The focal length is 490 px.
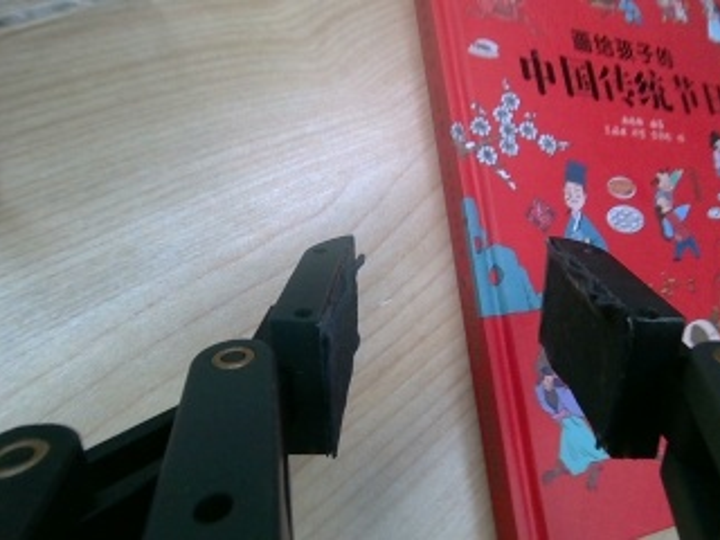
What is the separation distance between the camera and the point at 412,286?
5.80 inches

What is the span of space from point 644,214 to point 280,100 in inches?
5.23

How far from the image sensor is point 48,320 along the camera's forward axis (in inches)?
4.68

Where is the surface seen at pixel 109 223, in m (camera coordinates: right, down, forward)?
(-0.062, -0.012, 0.128)

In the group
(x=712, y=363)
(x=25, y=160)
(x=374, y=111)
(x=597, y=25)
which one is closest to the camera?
(x=712, y=363)

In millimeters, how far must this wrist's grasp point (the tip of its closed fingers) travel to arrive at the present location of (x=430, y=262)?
41

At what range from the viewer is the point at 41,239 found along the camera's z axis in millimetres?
123

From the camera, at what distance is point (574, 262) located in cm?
9.2

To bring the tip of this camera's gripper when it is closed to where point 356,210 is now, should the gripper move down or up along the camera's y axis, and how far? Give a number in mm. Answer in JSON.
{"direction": "up", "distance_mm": 20}

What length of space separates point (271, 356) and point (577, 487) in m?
0.110

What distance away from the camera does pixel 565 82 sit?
17.3cm

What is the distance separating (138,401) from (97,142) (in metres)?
0.067

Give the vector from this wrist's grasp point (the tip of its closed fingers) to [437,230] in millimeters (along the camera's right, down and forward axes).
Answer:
(5, -14, 44)

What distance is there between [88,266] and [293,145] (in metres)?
0.063

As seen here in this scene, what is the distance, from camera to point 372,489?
130mm

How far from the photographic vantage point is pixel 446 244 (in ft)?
0.507

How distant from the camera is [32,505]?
0.051 metres

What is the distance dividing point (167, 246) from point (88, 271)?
0.061 ft

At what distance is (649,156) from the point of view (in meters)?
0.177

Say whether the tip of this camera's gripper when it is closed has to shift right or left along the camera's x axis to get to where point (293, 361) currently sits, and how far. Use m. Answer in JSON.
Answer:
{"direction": "left", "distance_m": 0.030}

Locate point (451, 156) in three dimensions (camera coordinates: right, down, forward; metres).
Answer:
(0.029, -0.036, 0.154)

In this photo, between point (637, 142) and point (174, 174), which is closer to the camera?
point (174, 174)

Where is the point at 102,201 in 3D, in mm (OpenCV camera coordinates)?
(-64, -17, 129)

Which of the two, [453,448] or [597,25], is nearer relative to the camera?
[453,448]

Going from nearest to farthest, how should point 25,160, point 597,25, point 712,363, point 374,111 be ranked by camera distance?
point 712,363 → point 25,160 → point 374,111 → point 597,25

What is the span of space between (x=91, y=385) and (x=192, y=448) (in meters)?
0.075
